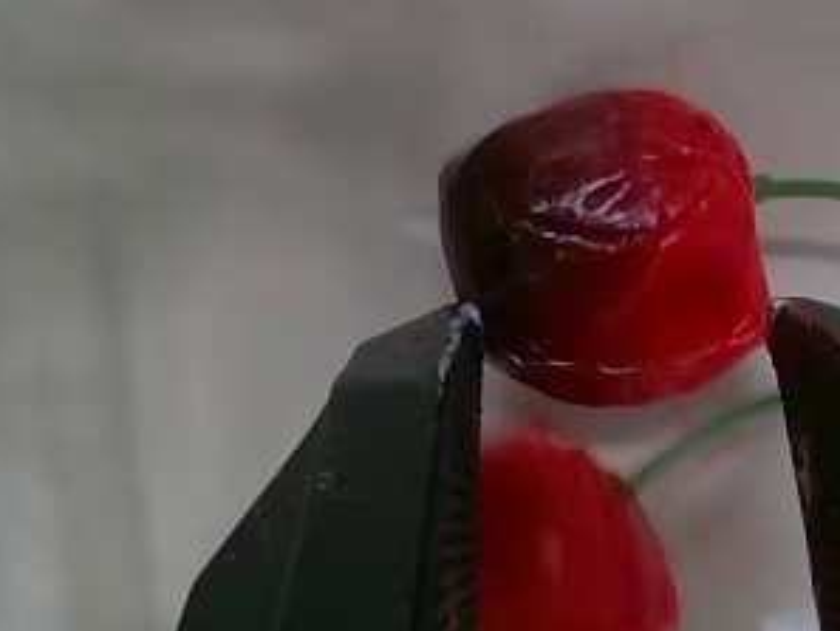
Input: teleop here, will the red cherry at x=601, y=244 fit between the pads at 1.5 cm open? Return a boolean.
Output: false
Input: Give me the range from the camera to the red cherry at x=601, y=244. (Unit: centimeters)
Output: It's about 9.7 cm away.
